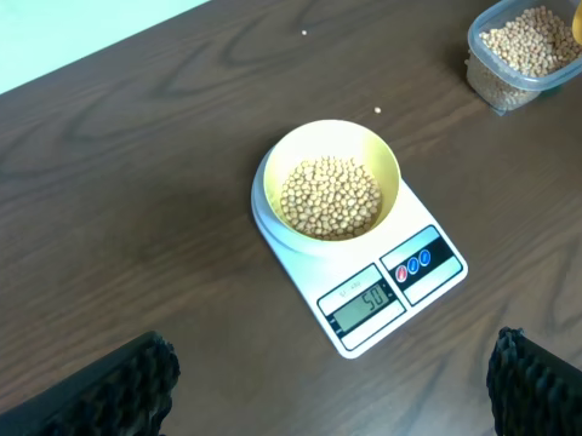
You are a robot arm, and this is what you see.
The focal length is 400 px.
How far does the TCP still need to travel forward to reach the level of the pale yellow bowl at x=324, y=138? 30.3 cm ahead.
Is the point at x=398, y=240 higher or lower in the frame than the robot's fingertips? The point at x=398, y=240 is higher in the frame.
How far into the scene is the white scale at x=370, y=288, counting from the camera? 37.4 cm from the camera.
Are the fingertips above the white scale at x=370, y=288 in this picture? No.
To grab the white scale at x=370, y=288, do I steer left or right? right
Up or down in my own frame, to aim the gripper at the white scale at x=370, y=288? Shift down.
